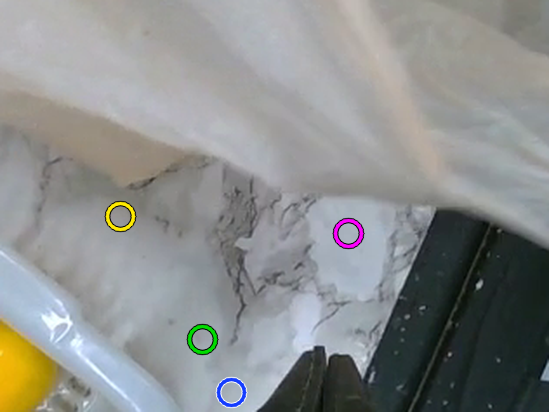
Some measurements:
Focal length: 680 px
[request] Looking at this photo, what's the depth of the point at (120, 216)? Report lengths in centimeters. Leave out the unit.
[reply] 30.0
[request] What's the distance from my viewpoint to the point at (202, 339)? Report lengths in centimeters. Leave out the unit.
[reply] 29.9
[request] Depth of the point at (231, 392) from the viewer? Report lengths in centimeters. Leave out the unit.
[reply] 29.9
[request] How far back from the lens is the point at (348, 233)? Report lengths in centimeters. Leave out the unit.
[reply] 30.1
